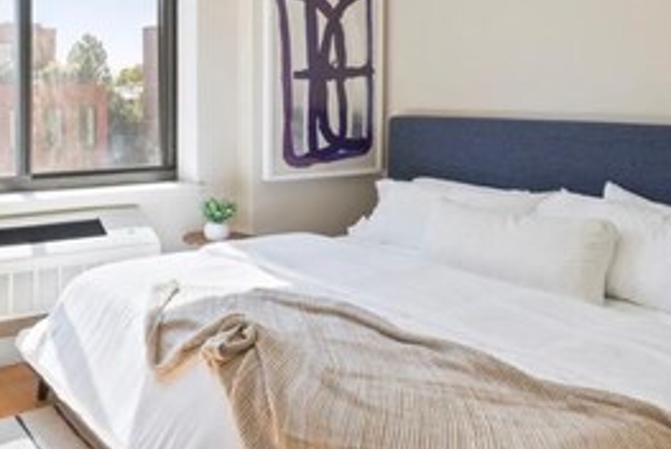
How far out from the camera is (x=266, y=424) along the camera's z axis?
1794 mm

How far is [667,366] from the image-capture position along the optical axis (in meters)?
2.28

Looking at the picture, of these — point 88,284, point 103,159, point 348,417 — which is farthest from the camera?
point 103,159

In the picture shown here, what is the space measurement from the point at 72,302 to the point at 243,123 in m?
1.67

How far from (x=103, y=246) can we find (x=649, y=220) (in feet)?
7.26

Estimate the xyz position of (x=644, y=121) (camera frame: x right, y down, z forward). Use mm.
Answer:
(1256, -469, 3429)

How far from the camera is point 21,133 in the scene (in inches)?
129

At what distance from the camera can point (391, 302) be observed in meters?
2.64

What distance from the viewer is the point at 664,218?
300 cm

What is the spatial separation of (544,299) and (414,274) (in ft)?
1.48

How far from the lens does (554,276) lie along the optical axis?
9.54 ft

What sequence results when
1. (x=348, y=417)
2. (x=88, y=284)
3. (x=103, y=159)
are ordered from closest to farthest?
(x=348, y=417)
(x=88, y=284)
(x=103, y=159)

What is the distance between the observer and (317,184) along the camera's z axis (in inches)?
167

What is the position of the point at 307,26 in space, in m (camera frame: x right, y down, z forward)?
(-0.16, -1.09, 3.93)

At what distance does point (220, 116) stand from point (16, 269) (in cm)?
141

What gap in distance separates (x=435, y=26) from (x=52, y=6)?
2094mm

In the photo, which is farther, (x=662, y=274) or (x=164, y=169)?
(x=164, y=169)

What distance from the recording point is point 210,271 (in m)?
2.76

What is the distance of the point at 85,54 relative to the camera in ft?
11.4

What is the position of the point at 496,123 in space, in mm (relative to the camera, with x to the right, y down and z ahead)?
(744, -514, 3769)

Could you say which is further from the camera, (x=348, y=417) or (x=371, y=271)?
(x=371, y=271)

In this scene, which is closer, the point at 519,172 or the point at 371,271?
the point at 371,271

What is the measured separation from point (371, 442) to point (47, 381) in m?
1.50
